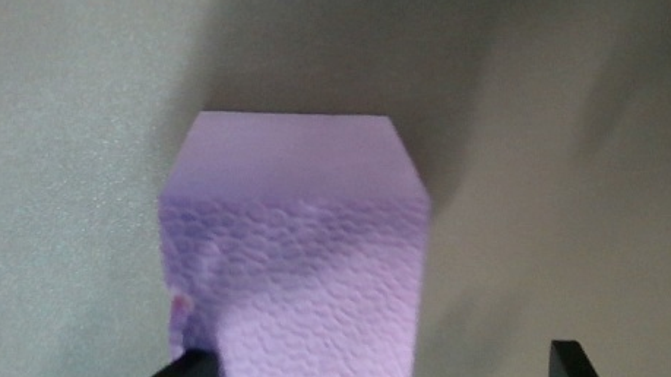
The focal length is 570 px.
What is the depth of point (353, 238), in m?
0.130
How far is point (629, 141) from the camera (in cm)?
20.7
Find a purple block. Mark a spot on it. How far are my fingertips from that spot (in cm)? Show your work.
Where the fingertips would meet: at (384, 369), depth ≈ 16.4 cm
Purple block: at (293, 215), depth ≈ 12.5 cm
Ahead = object depth - fingertip depth = 12.5 - 16.4 = -3.9 cm
Right of the fingertips ≈ -1.8 cm
Down from the fingertips ≈ -4.9 cm
Distance = √(ahead² + right² + down²) = √((-3.9)² + (-1.8)² + (-4.9)²) = 6.5 cm
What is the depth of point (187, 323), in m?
0.129
